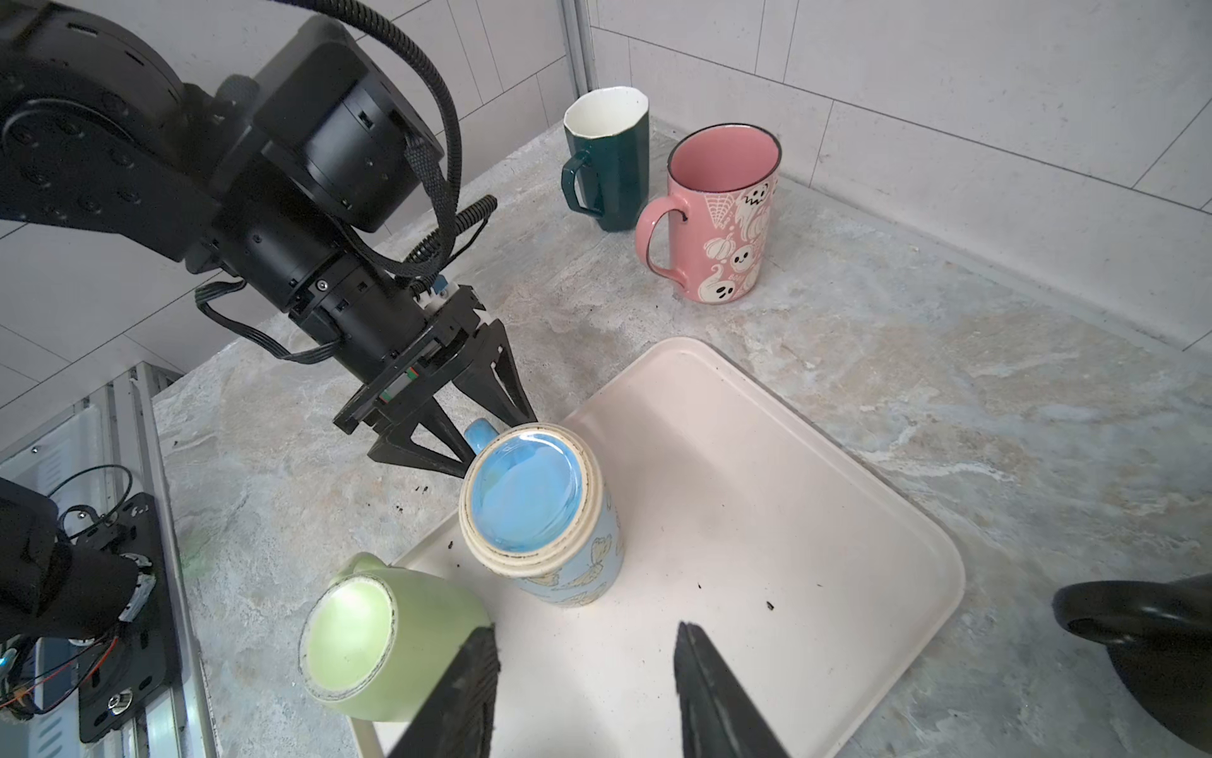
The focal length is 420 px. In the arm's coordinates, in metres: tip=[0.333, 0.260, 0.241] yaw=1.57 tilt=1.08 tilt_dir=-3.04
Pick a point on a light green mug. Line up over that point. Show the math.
Light green mug: pixel (380, 637)
Going straight down, the gripper lands at: (640, 695)
Offset right in the picture ≈ -0.127 m
Offset up in the picture ≈ 0.022 m
Picture right, in the arm's axes = (cos(yaw), sin(yaw)) = (cos(1.57), sin(1.57)) = (0.001, 1.000)
Picture up, in the arm's axes = (-sin(yaw), cos(yaw)) = (-1.000, 0.001)
Move = offset right × picture right + offset up × picture up = -0.127 × (0.001, 1.000) + 0.022 × (-1.000, 0.001) = (-0.022, -0.127) m
New position = tip + move = (0.333, 0.260) + (-0.022, -0.127) = (0.311, 0.133) m
Distance to move = √((-0.022)² + (-0.127)²) = 0.129 m
Lined up to begin with (within 0.02 m)? 0.129 ≥ 0.02, so no
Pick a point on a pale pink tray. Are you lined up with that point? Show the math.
Pale pink tray: pixel (786, 525)
Going straight down, the gripper lands at: (640, 695)
Offset right in the picture ≈ 0.113 m
Offset up in the picture ≈ 0.095 m
Picture right, in the arm's axes = (cos(yaw), sin(yaw)) = (cos(1.57), sin(1.57)) = (0.001, 1.000)
Picture up, in the arm's axes = (-sin(yaw), cos(yaw)) = (-1.000, 0.001)
Move = offset right × picture right + offset up × picture up = 0.113 × (0.001, 1.000) + 0.095 × (-1.000, 0.001) = (-0.095, 0.113) m
New position = tip + move = (0.333, 0.260) + (-0.095, 0.113) = (0.238, 0.373) m
Distance to move = √((-0.095)² + 0.113²) = 0.148 m
Lined up (within 0.02 m)? 0.148 ≥ 0.02, so no
